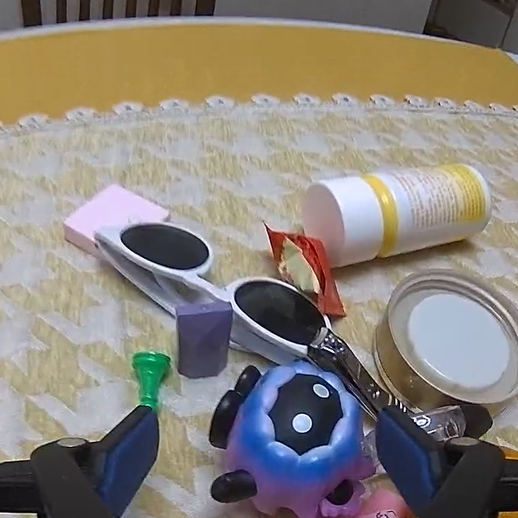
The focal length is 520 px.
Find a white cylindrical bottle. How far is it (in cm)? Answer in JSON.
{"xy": [388, 212], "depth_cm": 24.7}
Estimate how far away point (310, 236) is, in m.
0.268
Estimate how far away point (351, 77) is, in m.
0.433
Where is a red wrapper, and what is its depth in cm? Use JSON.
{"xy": [327, 299], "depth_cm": 23.4}
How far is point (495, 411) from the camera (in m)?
0.208
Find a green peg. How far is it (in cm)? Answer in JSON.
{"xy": [149, 364], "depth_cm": 20.2}
